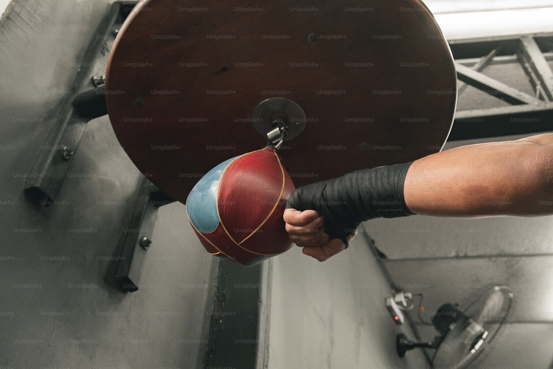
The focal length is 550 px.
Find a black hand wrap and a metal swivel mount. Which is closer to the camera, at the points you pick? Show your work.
Black hand wrap: pixel (354, 198), depth ≈ 85.4 cm
Metal swivel mount: pixel (278, 120), depth ≈ 102.9 cm
Compare the depths: 85.4 < 102.9
Answer: black hand wrap
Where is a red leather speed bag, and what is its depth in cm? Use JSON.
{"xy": [243, 207], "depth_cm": 85.5}
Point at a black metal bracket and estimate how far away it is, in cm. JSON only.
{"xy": [138, 236], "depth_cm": 122.1}
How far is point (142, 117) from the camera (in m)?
1.02
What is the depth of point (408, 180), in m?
0.81
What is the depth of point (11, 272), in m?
0.93
